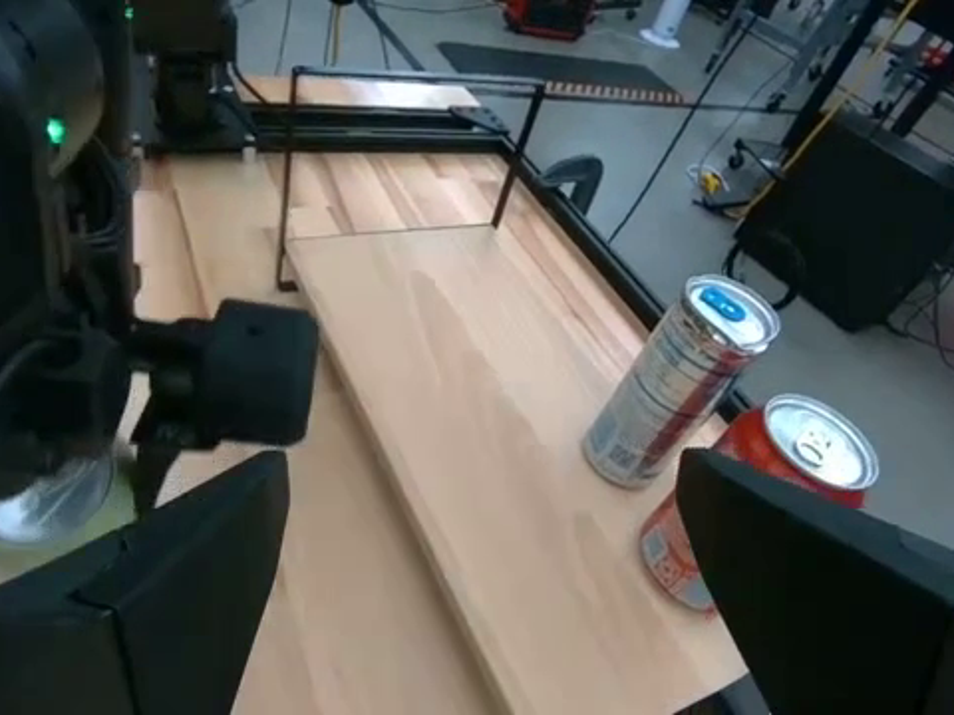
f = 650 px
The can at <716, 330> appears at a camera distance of 32.1 centimetres.
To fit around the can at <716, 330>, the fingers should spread 4.9 centimetres.
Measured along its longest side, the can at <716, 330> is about 14.1 centimetres.
